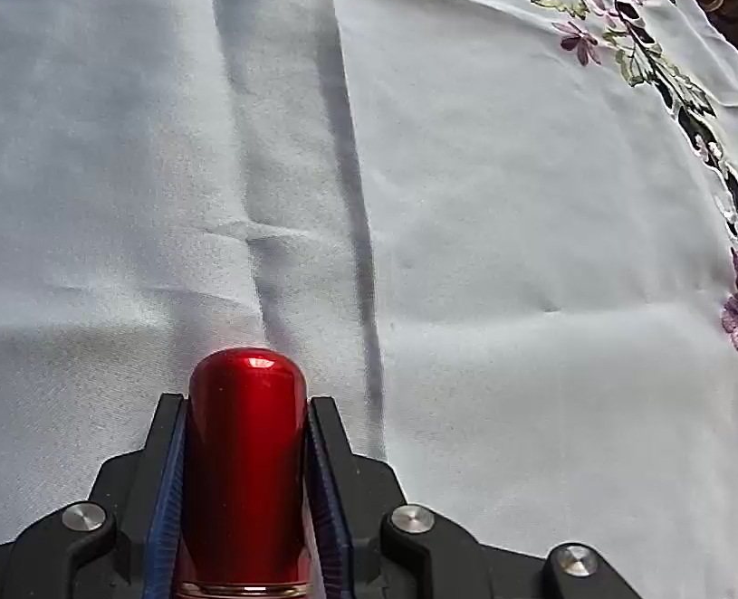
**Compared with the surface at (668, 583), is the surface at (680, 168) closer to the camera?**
No

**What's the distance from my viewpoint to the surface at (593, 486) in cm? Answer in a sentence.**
Seen from the camera, the surface at (593, 486) lies at a depth of 15.3 cm.

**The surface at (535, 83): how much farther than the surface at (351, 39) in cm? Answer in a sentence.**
The front-to-back separation from the surface at (351, 39) back to the surface at (535, 83) is 3.0 cm.

